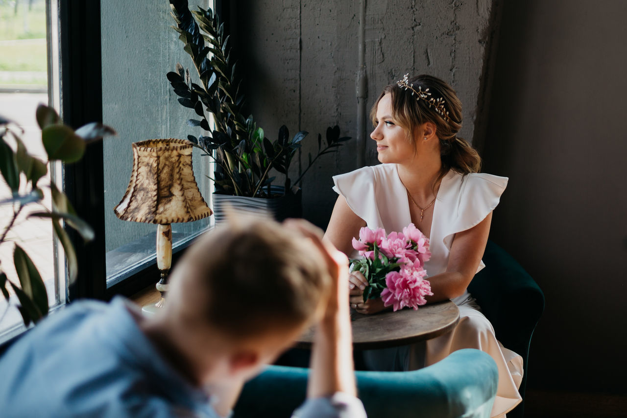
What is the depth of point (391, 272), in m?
1.597
